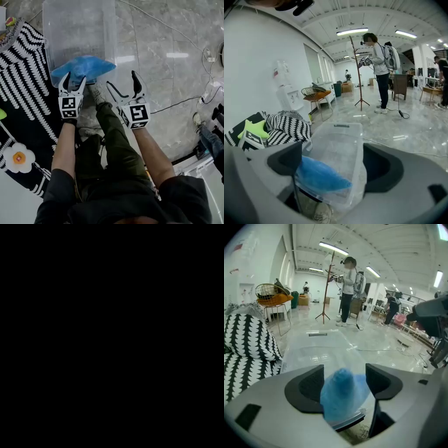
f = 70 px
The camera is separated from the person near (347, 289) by 1.15 m.
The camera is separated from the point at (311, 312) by 2.26 m.
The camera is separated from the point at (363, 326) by 1.83 m.
